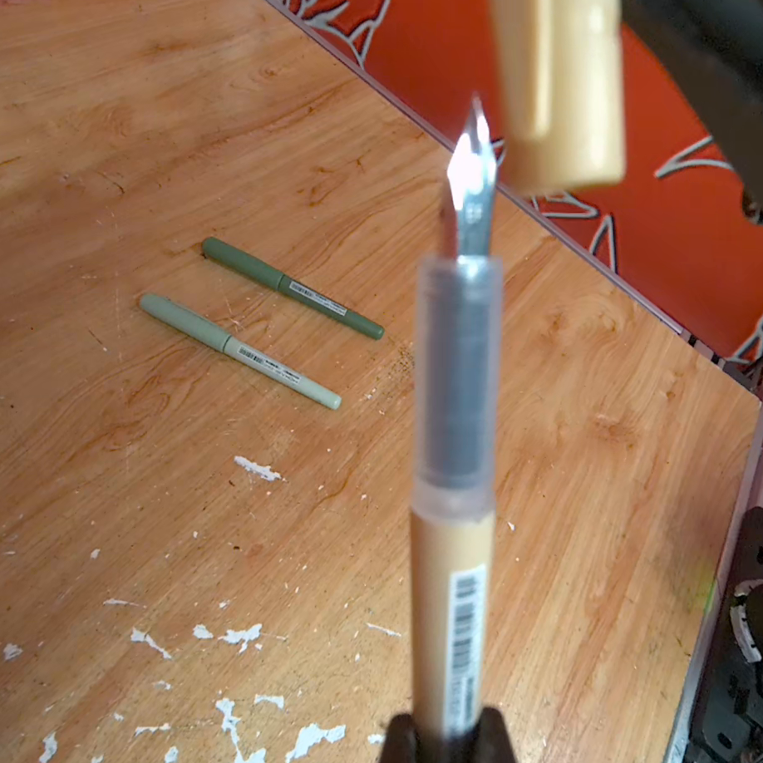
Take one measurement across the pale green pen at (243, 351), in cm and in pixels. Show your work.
Physical size ≈ 14.1 cm
Endpoints: (141, 297), (340, 403)
Size in pixels = sqrt((340 - 141)^2 + (403 - 297)^2) = 225 px
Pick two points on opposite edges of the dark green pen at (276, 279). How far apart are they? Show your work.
Physical size ≈ 14.0 cm
Endpoints: (202, 243), (383, 332)
Size in pixels = sqrt((383 - 202)^2 + (332 - 243)^2) = 202 px
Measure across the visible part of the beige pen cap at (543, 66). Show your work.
Physical size ≈ 1.2 cm
Endpoints: (499, 69), (620, 61)
Size in pixels = sqrt((620 - 499)^2 + (69 - 61)^2) = 121 px
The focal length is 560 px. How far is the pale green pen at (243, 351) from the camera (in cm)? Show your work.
Depth = focal length * physical size / size in pixels = 560 * 14.1 / 225 = 35.1 cm
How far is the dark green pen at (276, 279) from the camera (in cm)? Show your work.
Depth = focal length * physical size / size in pixels = 560 * 14.0 / 202 = 38.8 cm
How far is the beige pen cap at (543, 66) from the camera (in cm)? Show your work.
Depth = focal length * physical size / size in pixels = 560 * 1.2 / 121 = 5.6 cm
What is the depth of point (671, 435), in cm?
47.9
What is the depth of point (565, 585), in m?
0.373
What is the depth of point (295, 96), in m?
0.526
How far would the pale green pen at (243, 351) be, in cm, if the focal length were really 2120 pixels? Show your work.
Depth = focal length * physical size / size in pixels = 2120 * 14.1 / 225 = 132.9 cm
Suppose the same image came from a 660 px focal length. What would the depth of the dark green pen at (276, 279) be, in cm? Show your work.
Depth = focal length * physical size / size in pixels = 660 * 14.0 / 202 = 45.7 cm
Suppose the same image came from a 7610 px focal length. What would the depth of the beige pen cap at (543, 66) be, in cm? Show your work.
Depth = focal length * physical size / size in pixels = 7610 * 1.2 / 121 = 75.5 cm
